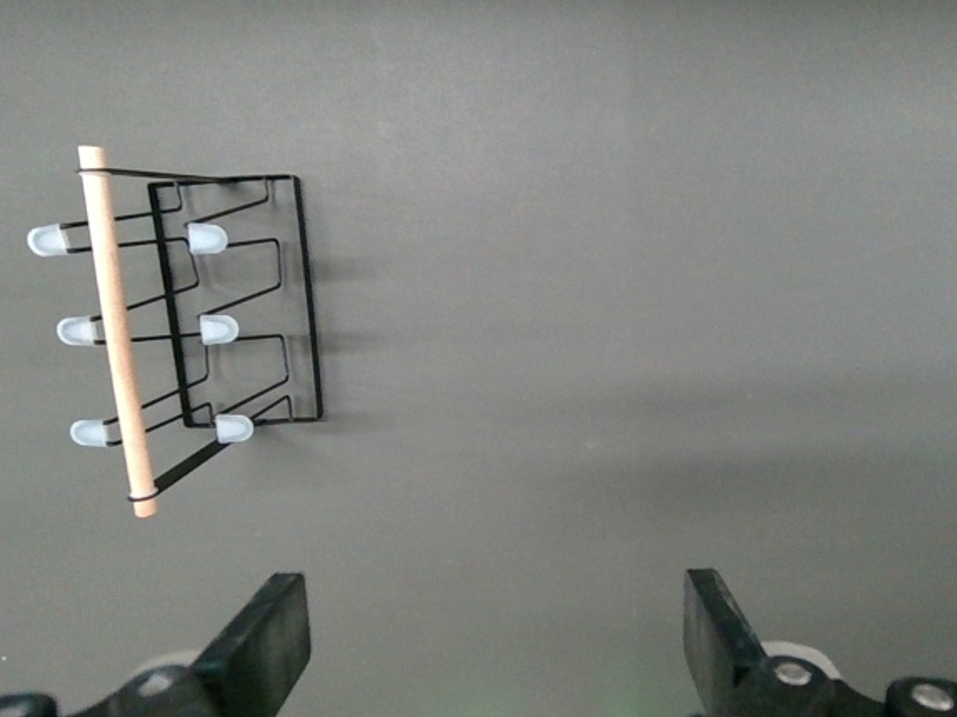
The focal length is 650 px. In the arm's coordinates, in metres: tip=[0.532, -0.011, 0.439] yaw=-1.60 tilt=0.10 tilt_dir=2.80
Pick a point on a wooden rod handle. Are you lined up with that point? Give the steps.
Wooden rod handle: pixel (90, 157)
Spot straight below the gripper: (543, 346)
Offset right in the image ≈ -0.265 m
Offset up in the image ≈ 0.150 m
Image right, in the arm's axes = (cos(yaw), sin(yaw)) = (cos(-1.60), sin(-1.60)) = (-0.029, -1.000)
Image up, in the arm's axes = (-sin(yaw), cos(yaw)) = (1.000, -0.029)
Move = offset right × image right + offset up × image up = -0.265 × (-0.029, -1.000) + 0.150 × (1.000, -0.029) = (0.158, 0.261) m
Goal = tip + move = (0.532, -0.011) + (0.158, 0.261) = (0.690, 0.250) m
Distance to move = √(0.158² + 0.261²) = 0.305 m
Lined up (within 0.02 m)? 0.305 ≥ 0.02, so no
